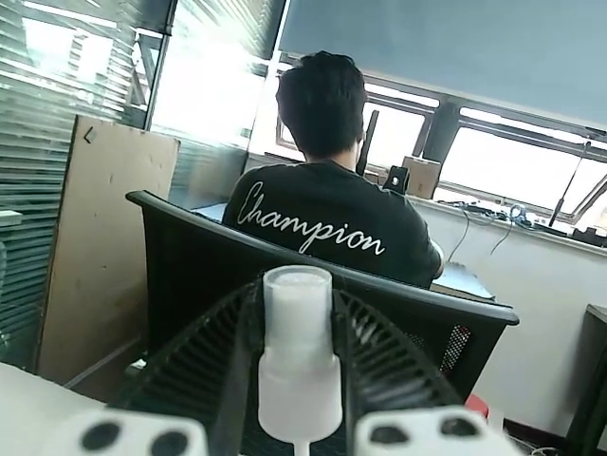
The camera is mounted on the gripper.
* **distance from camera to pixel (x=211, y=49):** 1.38m.
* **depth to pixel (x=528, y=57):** 1.88m.
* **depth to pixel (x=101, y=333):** 1.08m.
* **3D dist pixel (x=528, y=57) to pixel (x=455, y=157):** 0.51m.
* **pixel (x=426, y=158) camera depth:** 2.08m.
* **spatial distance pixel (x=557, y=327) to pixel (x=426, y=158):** 0.95m.
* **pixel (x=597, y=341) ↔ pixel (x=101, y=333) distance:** 1.95m.
